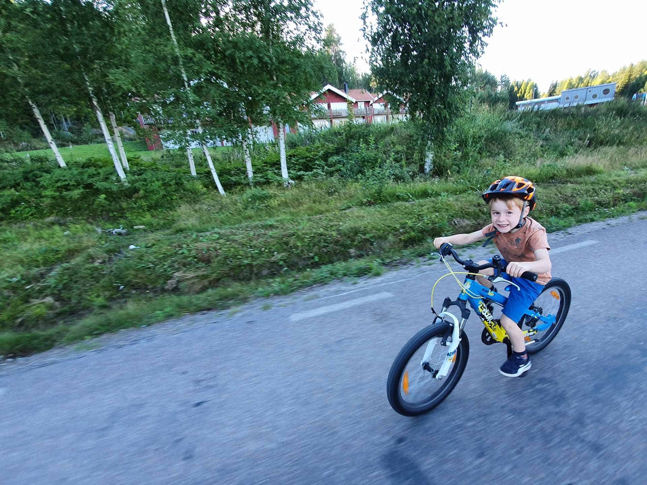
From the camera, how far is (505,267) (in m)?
2.34

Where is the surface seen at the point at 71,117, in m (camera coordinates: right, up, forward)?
(-10.58, 5.24, 13.80)

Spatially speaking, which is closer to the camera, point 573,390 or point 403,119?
point 573,390

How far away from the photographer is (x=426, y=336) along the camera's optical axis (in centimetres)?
228

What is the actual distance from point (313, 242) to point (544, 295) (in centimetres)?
368

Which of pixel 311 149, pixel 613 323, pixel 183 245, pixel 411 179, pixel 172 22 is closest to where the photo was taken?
pixel 613 323

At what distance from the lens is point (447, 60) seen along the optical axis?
32.7ft

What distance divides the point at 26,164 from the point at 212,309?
1458cm

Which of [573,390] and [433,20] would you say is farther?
[433,20]

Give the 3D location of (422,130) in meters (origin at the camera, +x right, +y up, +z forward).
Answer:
(3.60, 4.08, 12.01)

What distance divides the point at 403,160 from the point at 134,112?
9.49 meters

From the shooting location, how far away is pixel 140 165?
1516 centimetres

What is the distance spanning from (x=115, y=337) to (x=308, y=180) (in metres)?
9.13

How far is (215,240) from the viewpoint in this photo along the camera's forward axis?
600 centimetres

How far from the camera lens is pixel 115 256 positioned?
575 centimetres

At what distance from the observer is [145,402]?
2.66 m

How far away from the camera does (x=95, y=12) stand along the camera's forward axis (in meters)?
10.2

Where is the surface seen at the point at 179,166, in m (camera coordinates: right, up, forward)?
(-5.91, 3.11, 13.51)

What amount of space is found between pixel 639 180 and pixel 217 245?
11.4m

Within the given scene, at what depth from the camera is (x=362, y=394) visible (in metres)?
2.62

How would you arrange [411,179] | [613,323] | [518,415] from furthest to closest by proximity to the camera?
[411,179] → [613,323] → [518,415]

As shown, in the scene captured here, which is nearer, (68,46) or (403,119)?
(68,46)

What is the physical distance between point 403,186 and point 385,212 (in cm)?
267
